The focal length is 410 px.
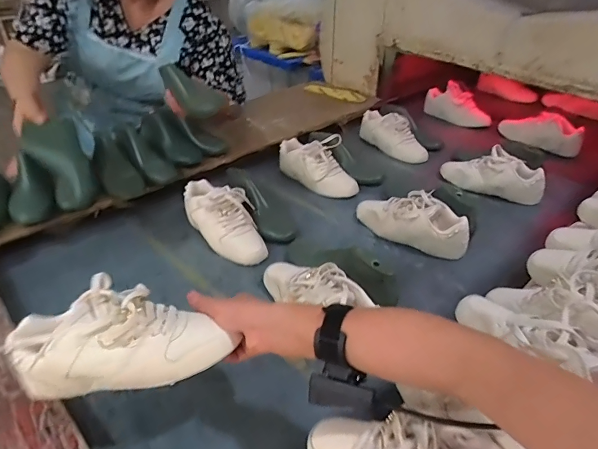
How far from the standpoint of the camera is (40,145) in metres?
0.807

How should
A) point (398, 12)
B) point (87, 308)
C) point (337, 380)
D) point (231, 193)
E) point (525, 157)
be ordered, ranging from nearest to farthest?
point (337, 380), point (87, 308), point (231, 193), point (525, 157), point (398, 12)

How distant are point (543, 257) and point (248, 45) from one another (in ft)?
6.869

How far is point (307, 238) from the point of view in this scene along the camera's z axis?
955mm

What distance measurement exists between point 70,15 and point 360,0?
0.928 m

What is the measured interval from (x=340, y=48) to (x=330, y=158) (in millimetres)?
796

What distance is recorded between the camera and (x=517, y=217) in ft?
3.177

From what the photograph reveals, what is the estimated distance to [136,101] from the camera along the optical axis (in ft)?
4.139

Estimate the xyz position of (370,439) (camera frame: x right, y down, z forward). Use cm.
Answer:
(7.0, 21.1, 39.5)

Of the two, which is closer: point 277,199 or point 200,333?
point 200,333

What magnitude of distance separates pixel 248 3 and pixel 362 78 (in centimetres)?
100.0

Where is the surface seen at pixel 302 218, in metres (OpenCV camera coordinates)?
(0.011, -0.015, 1.014)

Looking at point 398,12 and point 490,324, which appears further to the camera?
point 398,12

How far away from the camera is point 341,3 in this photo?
1530mm

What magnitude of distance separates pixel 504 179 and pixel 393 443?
0.868m

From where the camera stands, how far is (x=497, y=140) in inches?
56.35

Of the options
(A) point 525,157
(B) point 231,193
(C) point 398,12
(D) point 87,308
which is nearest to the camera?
(D) point 87,308

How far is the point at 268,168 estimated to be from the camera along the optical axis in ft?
3.894

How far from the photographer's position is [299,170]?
1.088 meters

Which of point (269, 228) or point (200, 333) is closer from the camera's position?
point (200, 333)

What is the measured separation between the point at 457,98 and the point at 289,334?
5.053 ft

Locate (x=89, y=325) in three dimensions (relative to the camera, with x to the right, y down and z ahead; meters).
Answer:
(-0.223, 0.108, 0.452)

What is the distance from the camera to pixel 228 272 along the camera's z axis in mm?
817
